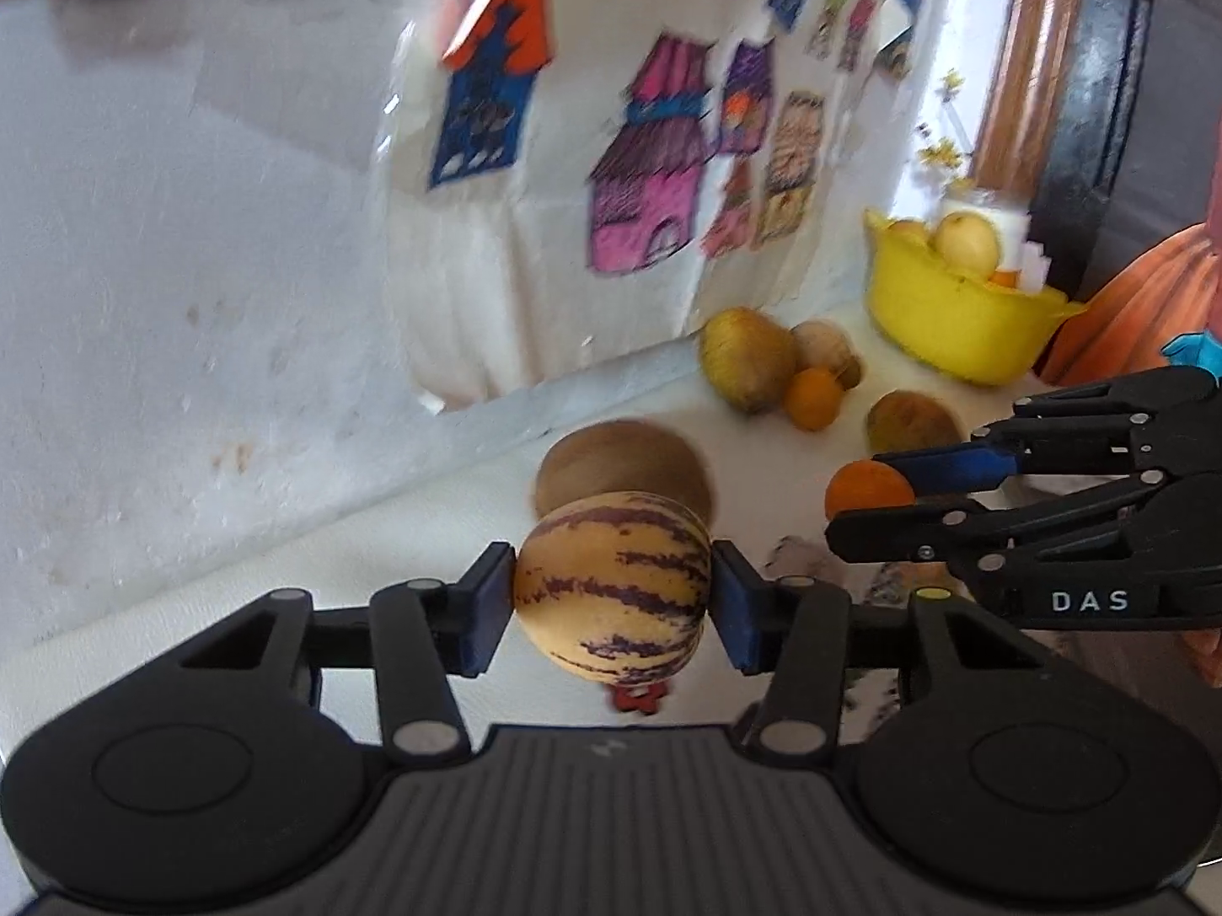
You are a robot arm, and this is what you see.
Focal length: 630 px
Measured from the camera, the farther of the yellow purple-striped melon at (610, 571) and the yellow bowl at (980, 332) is the yellow bowl.
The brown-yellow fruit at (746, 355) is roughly 5.7 centimetres across.
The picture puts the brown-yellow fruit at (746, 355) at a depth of 33.0 centimetres.
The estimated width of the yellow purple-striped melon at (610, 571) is 4.1 centimetres.
